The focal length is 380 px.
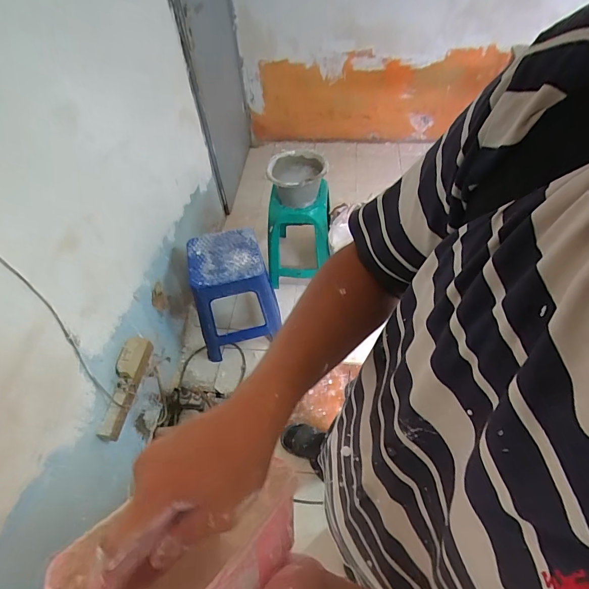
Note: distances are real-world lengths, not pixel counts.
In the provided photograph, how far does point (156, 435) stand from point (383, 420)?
1.35 m

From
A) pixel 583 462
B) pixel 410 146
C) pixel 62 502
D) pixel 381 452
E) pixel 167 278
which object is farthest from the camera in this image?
pixel 410 146

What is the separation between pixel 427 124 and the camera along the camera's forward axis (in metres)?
2.46

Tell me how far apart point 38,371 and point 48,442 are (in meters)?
0.20

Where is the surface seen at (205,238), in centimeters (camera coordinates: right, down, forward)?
(-34.0, -21.3, 144.0)

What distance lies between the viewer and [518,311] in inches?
7.97

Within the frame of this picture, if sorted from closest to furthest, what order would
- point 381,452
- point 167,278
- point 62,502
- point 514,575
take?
point 514,575 → point 381,452 → point 62,502 → point 167,278

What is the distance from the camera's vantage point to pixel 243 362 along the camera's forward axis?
5.304ft

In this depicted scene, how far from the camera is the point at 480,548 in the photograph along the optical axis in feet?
0.69

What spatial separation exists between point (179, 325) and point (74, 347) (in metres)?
0.65

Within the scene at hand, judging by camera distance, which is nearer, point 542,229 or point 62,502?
point 542,229

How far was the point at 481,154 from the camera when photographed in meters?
0.24

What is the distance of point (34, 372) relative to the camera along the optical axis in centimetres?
90.4

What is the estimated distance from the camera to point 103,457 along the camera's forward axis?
1104mm

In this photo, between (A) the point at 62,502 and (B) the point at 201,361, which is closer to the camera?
(A) the point at 62,502

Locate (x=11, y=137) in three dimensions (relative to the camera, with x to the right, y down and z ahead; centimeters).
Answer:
(-81.4, -45.2, 108.4)

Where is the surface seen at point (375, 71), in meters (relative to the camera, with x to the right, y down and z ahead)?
(0.498, -1.366, 2.314)

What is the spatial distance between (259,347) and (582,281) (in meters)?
1.55

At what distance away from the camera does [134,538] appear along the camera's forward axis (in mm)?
228

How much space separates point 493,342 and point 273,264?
5.224 ft

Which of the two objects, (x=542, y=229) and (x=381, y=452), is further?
(x=381, y=452)

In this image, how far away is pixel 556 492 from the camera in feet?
0.59

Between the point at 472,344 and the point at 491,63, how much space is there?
8.851 feet
